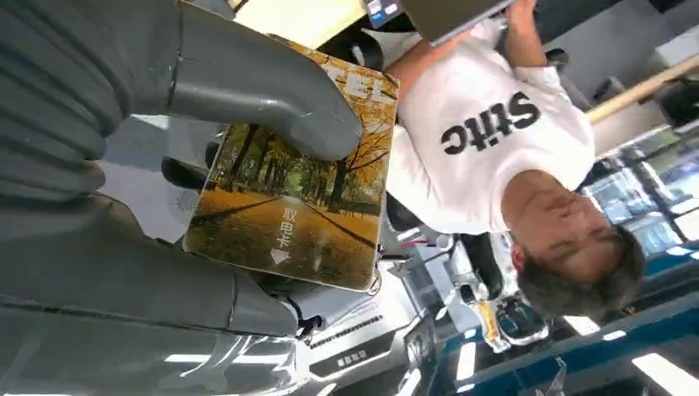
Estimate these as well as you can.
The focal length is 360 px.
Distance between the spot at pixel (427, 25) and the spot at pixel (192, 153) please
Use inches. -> 54.4
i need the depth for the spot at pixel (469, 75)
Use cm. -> 68.8
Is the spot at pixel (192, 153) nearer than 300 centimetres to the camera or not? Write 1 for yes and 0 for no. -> 1
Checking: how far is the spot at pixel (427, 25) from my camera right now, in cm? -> 23.8
